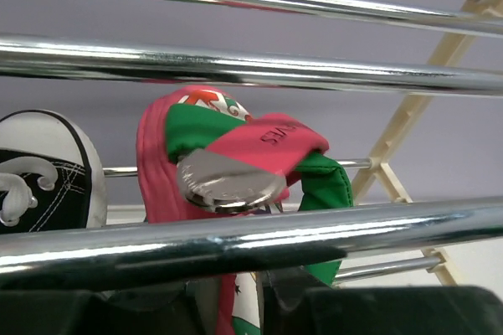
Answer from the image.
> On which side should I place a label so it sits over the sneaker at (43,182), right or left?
Left
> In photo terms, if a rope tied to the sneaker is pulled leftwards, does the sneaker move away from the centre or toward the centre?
Away from the centre
